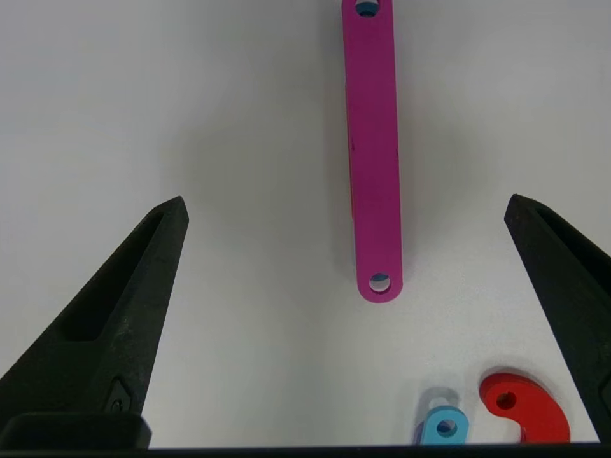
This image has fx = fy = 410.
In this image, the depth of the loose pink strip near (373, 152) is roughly 16.8 centimetres.
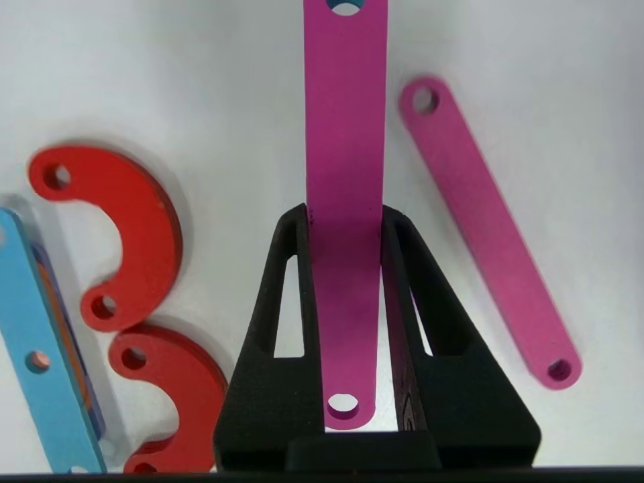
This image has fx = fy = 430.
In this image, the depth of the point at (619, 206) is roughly 16.1 centimetres.
